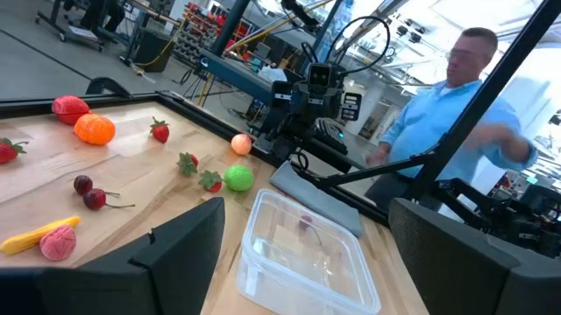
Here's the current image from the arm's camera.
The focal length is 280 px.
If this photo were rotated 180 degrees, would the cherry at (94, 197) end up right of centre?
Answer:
Yes
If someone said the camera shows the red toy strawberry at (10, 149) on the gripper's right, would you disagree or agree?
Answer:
Disagree
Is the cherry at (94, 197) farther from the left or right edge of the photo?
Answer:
Right
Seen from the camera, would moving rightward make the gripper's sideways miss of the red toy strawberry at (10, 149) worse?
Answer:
Yes
